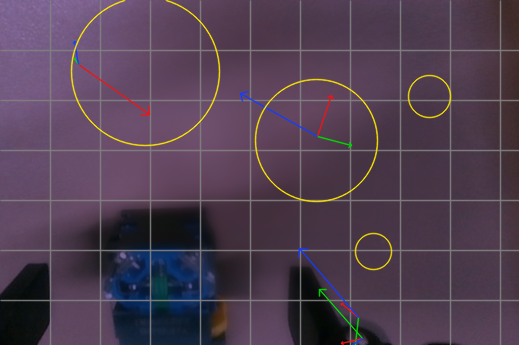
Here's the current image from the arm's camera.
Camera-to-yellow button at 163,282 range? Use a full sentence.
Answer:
Seen from the camera, the yellow button at 163,282 lies at a depth of 137 mm.
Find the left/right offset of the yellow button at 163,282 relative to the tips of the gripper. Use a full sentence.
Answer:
The horizontal offset in the image from the tool tip to the yellow button at 163,282 is 2 mm left.
